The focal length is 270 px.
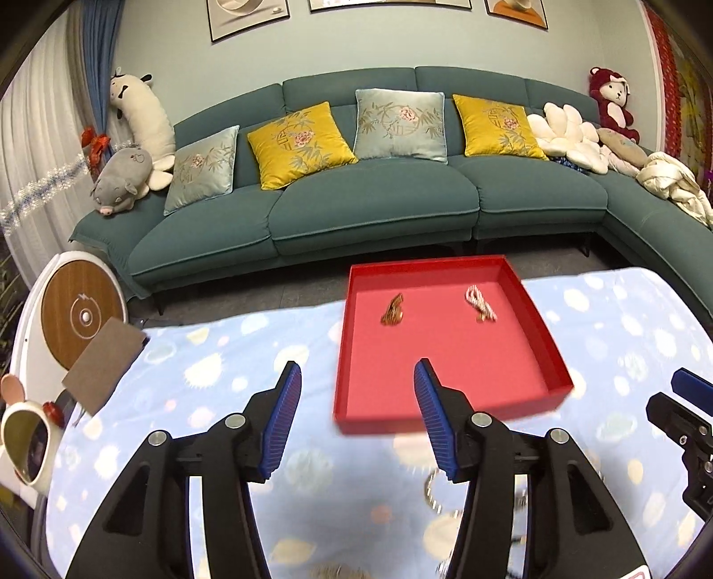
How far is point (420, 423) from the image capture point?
9.11 inches

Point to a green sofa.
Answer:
(370, 210)

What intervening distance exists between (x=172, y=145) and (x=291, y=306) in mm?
1297

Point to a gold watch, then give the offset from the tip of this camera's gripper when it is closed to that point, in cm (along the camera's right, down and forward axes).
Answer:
(393, 309), offset (4.9, -2.1, 24.8)

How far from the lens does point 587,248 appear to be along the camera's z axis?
102.3cm

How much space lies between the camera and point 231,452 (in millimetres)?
61

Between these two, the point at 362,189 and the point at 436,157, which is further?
the point at 436,157

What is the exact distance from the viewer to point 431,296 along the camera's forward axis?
405 mm

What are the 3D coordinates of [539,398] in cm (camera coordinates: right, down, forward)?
(17.1, 9.3, 20.7)

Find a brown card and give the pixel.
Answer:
(104, 364)

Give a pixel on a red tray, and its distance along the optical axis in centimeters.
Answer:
[552, 356], 24.8 centimeters

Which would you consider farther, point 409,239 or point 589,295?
point 409,239

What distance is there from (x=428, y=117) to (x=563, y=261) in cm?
90.1

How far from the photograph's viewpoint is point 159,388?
1.067ft

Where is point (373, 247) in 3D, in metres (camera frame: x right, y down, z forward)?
(0.052, -0.176, 0.925)

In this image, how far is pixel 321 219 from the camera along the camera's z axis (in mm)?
839

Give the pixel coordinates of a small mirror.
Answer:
[24,445]

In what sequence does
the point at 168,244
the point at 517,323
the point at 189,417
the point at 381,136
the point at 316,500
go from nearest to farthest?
1. the point at 316,500
2. the point at 189,417
3. the point at 517,323
4. the point at 168,244
5. the point at 381,136

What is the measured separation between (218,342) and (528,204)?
99.8 centimetres

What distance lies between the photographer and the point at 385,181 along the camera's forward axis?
0.890 m

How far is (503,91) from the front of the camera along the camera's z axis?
1.052m

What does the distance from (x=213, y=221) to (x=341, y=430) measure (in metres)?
0.927

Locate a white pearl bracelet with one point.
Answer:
[480,303]
